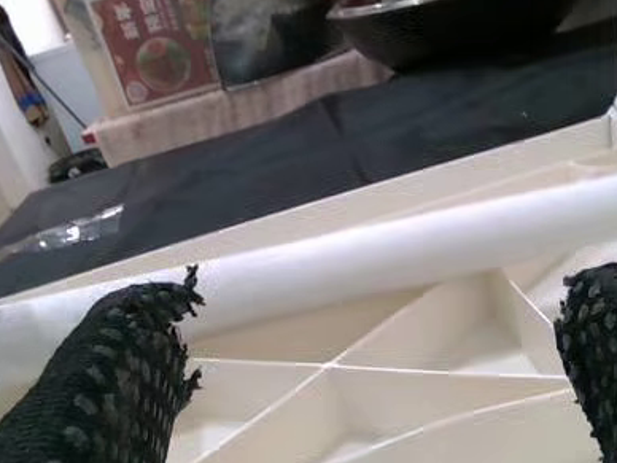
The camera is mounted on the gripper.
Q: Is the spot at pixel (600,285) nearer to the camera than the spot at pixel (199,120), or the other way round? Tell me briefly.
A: The spot at pixel (600,285), by the look of it.
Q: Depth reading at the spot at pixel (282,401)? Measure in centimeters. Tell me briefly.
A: The spot at pixel (282,401) sits about 21.7 cm away.
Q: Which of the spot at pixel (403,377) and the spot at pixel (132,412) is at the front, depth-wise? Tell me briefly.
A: That's the spot at pixel (132,412).
